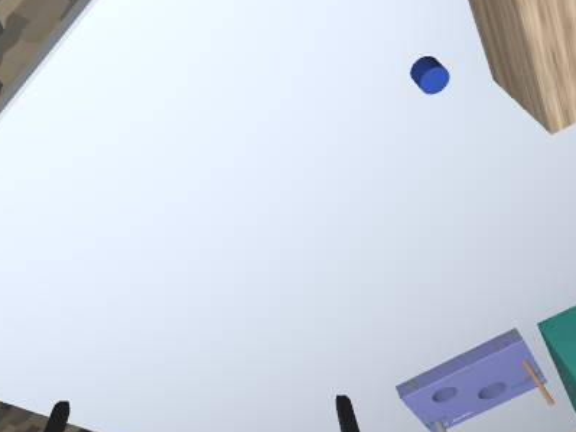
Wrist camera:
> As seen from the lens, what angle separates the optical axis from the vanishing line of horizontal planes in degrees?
47 deg.
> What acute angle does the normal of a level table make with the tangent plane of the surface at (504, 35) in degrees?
0 deg.
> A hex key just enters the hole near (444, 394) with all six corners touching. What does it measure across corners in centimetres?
2cm.
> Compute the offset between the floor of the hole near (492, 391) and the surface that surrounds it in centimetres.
1cm.
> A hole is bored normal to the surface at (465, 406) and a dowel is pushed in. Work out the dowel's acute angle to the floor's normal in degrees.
0 deg.
